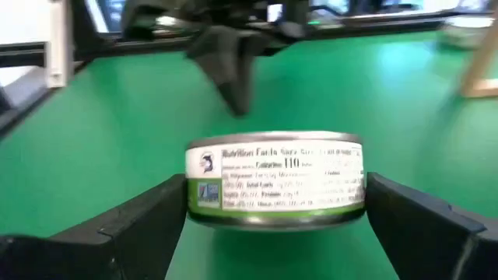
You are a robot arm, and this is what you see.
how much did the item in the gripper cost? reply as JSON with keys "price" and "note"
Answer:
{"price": null, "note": "can't tell the price from the photo"}
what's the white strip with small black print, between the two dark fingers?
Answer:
a nutrition facts label
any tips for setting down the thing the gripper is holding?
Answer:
Keep it level, lower it slowly onto a clear spot, and open the fingers only once it's resting on the surface.
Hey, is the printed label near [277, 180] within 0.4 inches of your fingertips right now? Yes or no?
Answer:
No
